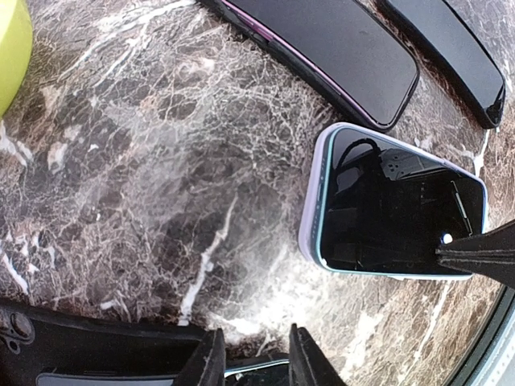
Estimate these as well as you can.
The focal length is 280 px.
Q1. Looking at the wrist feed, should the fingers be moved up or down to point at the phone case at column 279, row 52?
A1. up

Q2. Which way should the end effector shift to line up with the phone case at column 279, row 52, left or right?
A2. right

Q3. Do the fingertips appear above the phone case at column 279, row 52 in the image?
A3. no

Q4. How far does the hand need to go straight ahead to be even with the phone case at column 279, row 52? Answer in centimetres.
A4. about 8.8 cm

